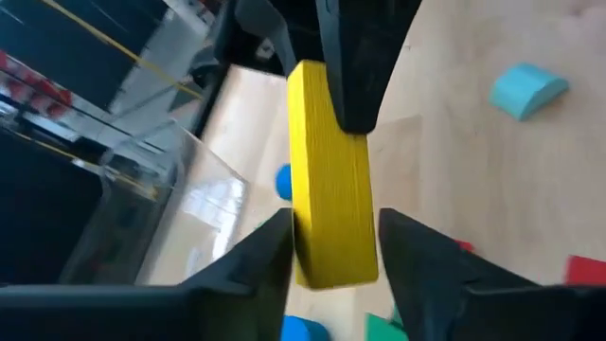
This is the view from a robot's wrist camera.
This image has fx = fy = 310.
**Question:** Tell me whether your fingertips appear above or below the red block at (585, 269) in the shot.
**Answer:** above

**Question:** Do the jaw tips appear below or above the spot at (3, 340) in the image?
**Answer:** above

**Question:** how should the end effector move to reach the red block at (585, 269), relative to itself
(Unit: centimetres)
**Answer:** right by 13.0 cm, down by 4.2 cm and forward by 3.0 cm

